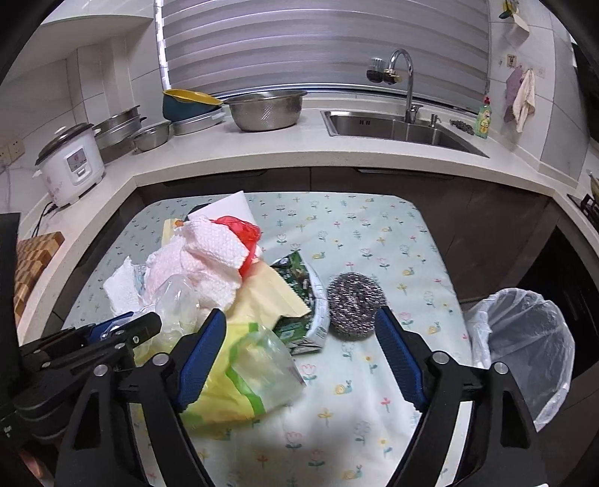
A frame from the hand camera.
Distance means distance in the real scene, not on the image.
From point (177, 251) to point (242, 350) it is 5.9 inches.
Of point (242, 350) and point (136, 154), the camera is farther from point (136, 154).
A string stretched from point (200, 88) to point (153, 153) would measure 19.1 inches.
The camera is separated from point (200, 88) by 33.0 inches.
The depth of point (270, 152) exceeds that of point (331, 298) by 10.1 inches.
